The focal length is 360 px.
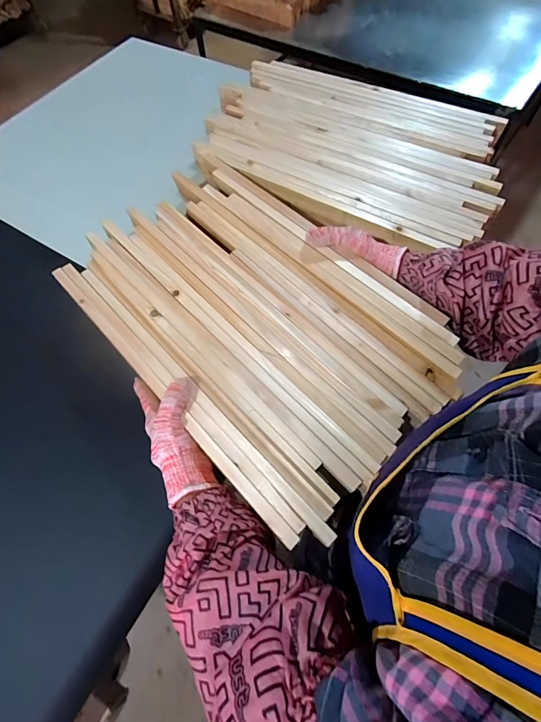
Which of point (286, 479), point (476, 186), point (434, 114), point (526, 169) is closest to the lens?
point (286, 479)

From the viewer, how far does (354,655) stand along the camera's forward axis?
0.221 m

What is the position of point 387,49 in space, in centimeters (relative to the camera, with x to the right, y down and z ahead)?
(40.1, -107.6, 116.7)

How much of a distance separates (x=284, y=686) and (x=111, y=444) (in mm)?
514

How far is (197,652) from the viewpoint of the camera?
0.310m

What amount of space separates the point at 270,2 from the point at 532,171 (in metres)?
1.442

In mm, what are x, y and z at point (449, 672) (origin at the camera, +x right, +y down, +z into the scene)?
(76, 132, 162)

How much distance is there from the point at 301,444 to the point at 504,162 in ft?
6.690

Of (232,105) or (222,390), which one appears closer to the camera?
(222,390)

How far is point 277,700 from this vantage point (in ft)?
0.803

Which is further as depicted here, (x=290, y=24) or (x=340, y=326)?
(x=290, y=24)

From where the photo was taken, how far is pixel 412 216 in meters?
0.540

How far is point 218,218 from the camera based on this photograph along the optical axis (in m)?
0.554

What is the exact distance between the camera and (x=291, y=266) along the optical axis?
50.7 centimetres

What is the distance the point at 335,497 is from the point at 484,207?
0.491 m

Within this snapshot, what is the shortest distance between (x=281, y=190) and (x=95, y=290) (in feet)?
1.115

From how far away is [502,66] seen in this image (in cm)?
116.5

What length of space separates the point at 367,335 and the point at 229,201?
12.26 inches

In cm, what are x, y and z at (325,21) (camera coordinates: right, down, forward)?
(21.0, -130.7, 128.8)

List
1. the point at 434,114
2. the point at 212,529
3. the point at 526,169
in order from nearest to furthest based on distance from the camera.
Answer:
1. the point at 212,529
2. the point at 434,114
3. the point at 526,169

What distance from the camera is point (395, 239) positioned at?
0.543m

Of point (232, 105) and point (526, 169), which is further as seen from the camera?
point (526, 169)

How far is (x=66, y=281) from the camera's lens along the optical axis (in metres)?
0.513
